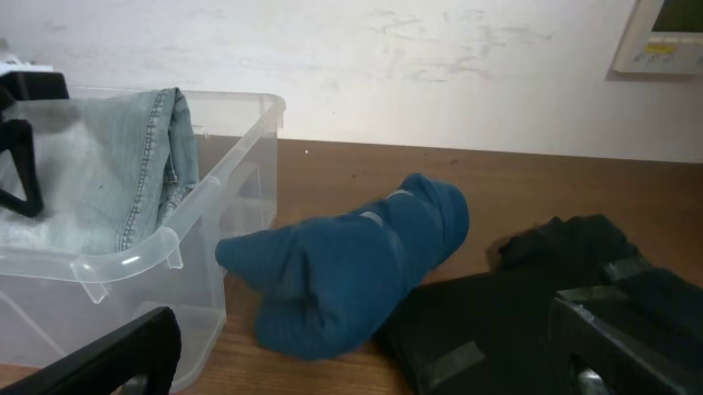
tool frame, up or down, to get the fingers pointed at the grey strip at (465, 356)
Down
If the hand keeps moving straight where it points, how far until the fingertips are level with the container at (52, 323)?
Approx. 8.2 centimetres
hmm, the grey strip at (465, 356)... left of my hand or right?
Right
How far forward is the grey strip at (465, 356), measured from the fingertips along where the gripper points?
Approx. 8.4 centimetres
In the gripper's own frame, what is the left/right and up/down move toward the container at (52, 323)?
Left: 17.2 centimetres and down: 8.1 centimetres
